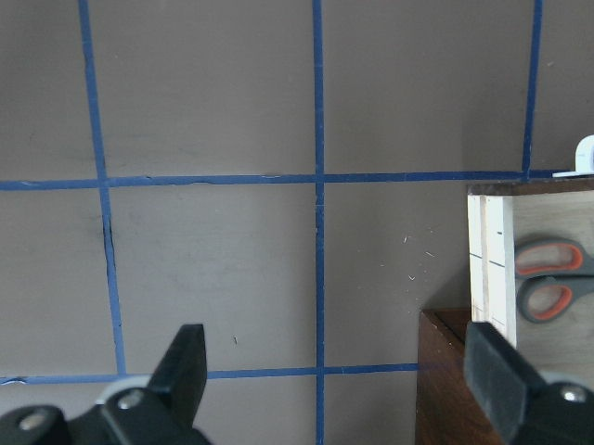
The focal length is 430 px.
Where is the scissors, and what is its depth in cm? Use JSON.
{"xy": [555, 266], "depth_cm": 39.2}
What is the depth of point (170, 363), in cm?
11.2
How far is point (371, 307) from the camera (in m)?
0.52
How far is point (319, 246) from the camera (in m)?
0.50
